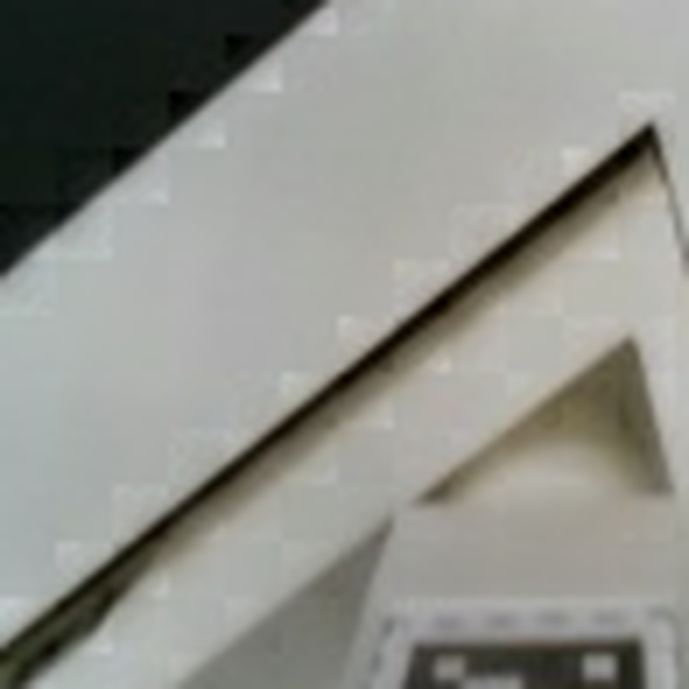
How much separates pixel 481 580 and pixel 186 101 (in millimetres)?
61

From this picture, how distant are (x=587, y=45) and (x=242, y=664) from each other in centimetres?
7.0

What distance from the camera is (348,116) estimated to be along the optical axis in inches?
4.51

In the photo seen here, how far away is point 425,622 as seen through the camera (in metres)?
0.10

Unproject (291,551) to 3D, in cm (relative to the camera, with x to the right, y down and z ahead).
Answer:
(-0.6, 1.2, 12.0)

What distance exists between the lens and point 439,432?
0.12 m

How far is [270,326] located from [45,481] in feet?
0.09

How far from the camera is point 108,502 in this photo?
125 millimetres

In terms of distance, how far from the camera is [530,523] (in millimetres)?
113

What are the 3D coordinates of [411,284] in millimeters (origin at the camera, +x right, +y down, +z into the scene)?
(7, -3, 115)

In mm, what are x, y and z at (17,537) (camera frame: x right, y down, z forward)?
(-35, 12, 127)

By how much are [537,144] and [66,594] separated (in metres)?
0.06

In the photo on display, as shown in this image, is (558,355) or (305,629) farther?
(305,629)

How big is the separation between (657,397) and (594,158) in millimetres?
15

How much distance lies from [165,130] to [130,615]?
39 millimetres

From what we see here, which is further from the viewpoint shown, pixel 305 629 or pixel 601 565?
pixel 305 629

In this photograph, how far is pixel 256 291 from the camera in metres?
0.12

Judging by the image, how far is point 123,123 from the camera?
0.489 feet

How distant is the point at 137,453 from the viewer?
0.404ft

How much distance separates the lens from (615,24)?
108 mm
